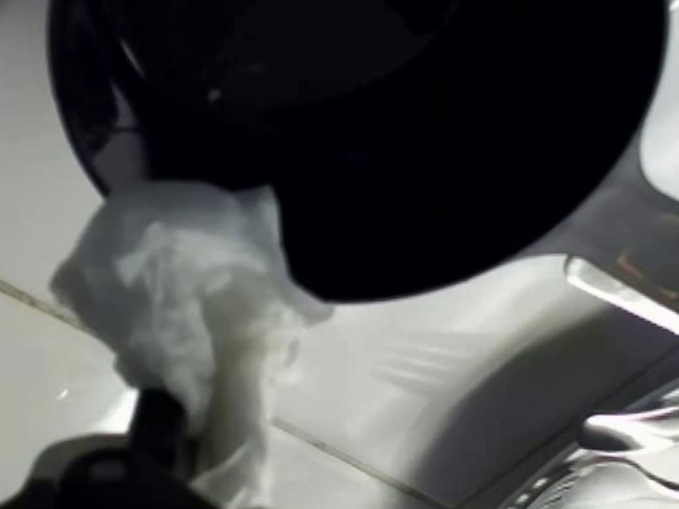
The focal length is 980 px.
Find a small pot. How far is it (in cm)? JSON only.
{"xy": [357, 24], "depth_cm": 18.9}
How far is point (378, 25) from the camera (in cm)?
19.0
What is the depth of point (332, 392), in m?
0.265
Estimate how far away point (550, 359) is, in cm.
28.1
